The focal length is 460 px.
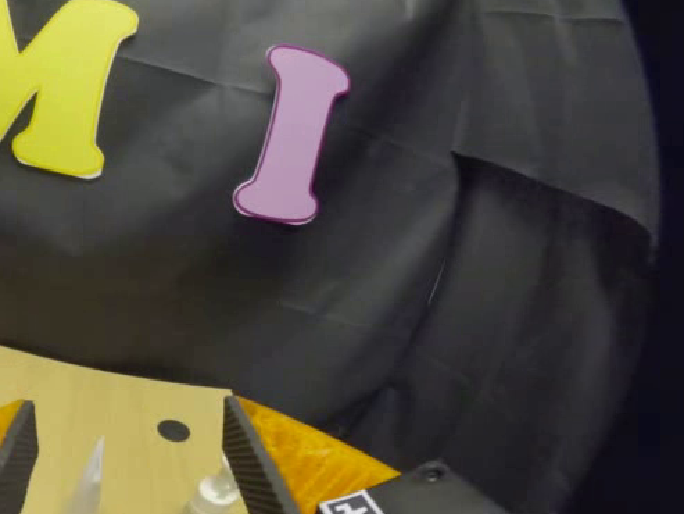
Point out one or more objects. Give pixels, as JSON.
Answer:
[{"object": "slim white bottle", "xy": [83, 492]}, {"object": "clear bottle", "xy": [201, 510]}]

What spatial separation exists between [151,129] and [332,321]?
0.52m

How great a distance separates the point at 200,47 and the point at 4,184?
16.00 inches

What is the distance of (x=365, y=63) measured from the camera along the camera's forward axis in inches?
29.65

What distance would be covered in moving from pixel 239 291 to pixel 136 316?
0.19m

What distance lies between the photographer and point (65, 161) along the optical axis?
0.59m

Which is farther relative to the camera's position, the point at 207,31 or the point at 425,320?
the point at 425,320

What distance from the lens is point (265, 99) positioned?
2.281 feet

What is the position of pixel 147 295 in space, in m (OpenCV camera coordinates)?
(-0.325, 0.074, 0.720)

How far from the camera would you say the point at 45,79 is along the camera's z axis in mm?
540

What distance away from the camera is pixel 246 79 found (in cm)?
67.7

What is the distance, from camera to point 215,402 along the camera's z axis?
77.7cm

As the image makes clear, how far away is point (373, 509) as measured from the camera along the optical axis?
0.271ft

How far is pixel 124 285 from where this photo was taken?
69.5 centimetres

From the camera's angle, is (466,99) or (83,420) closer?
(83,420)

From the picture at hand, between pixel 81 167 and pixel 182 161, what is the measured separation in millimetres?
162

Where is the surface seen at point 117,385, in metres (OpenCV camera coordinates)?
(-0.367, 0.258, 0.690)
